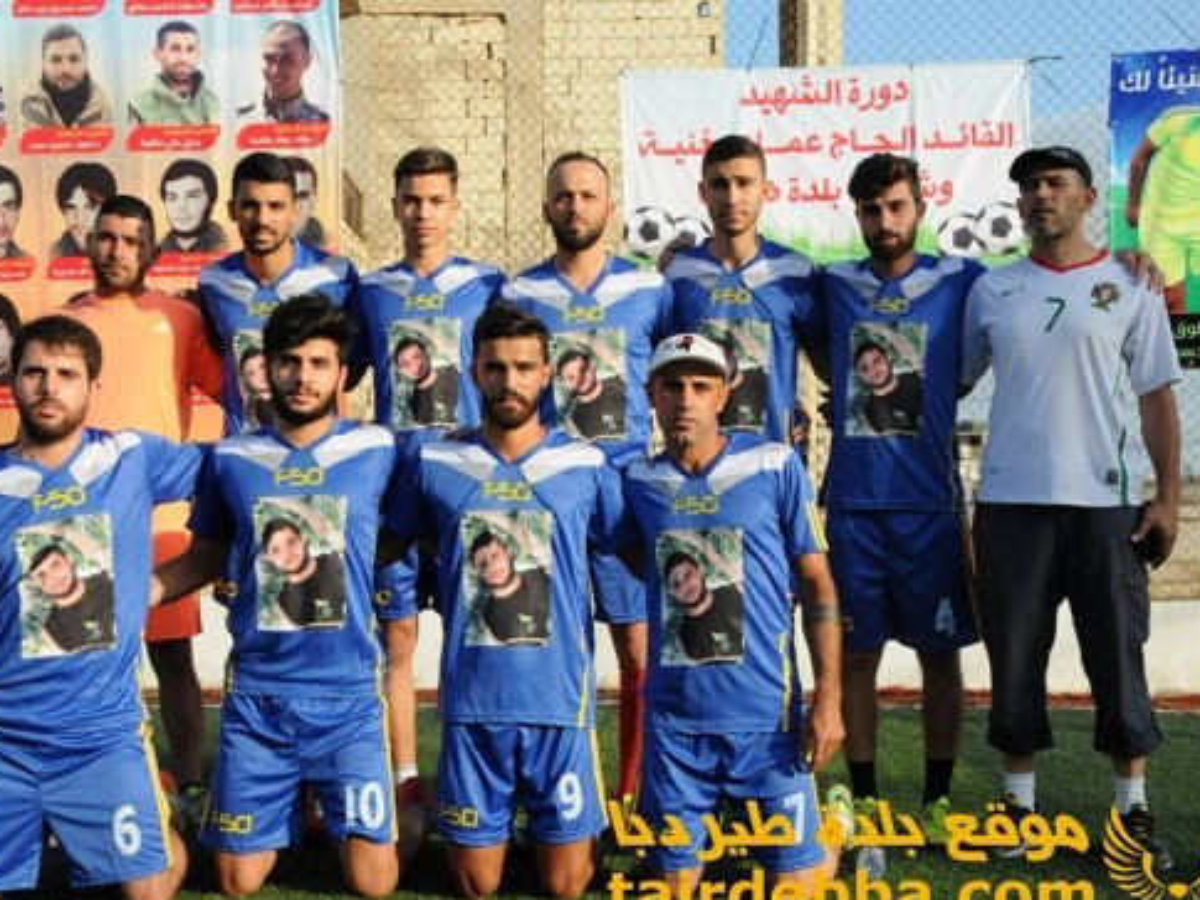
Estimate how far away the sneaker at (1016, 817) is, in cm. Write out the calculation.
Edge pixels: (1011, 794), (1011, 859)
Real size across the view ~ 20.1 cm
Size in pixels = 859 - 794 = 65 px
Focal length ~ 1480 px
Depth = focal length * real size / size in pixels = 1480 * 20.1 / 65 = 457.7 cm
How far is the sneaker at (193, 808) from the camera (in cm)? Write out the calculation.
Edge pixels: (189, 781), (194, 834)
Real size across the view ~ 17.6 cm
Size in pixels = sqrt((194 - 189)**2 + (834 - 781)**2) = 53 px
Depth = focal length * real size / size in pixels = 1480 * 17.6 / 53 = 491.5 cm
